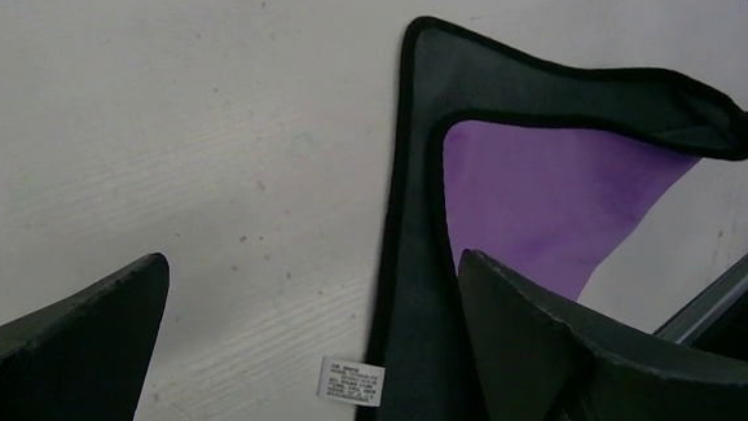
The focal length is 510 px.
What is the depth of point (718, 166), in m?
0.470
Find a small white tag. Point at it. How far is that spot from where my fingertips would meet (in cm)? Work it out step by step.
Where the fingertips would meet: at (314, 260), depth ~ 14.8 cm
Small white tag: at (350, 382), depth ~ 27.6 cm
Ahead = object depth - fingertip depth = 27.6 - 14.8 = 12.8 cm
Right of the fingertips ~ 1.2 cm
Down from the fingertips ~ 8.9 cm
Total distance = sqrt(ahead**2 + right**2 + down**2) = sqrt(12.8**2 + 1.2**2 + 8.9**2) = 15.6 cm
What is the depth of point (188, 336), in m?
0.244
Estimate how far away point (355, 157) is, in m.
0.301
